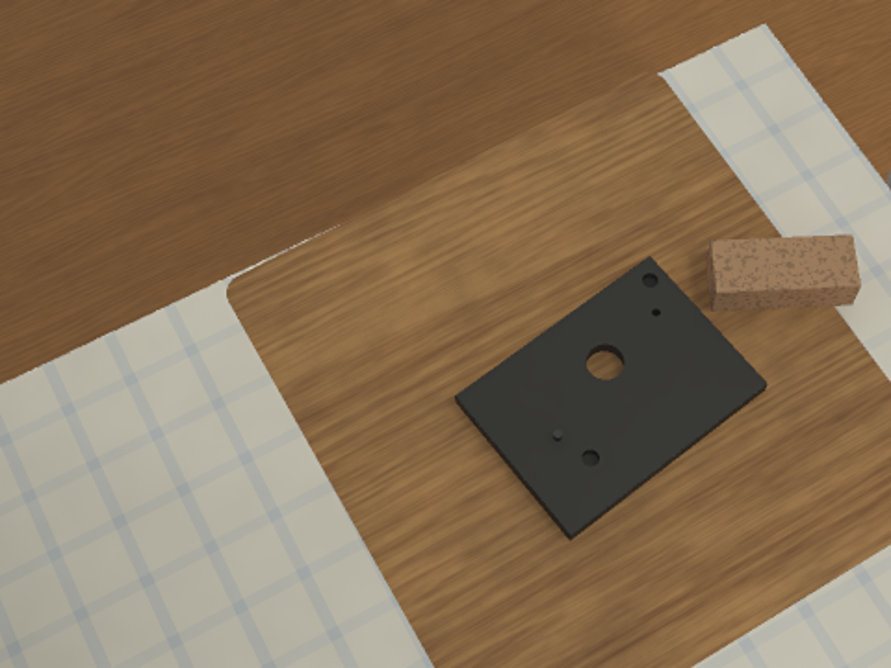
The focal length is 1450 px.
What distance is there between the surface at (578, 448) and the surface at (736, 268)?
168 mm

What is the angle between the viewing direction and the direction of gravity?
25 degrees

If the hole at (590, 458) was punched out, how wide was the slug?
12 mm

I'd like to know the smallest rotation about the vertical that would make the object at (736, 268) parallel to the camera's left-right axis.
1 degree

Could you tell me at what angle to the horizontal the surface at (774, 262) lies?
0 degrees

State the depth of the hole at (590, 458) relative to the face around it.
8 mm

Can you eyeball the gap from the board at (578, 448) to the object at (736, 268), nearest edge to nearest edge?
10 mm

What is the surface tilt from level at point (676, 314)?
0 degrees

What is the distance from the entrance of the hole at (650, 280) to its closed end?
7 mm

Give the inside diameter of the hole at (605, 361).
26 mm

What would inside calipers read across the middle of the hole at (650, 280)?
11 mm

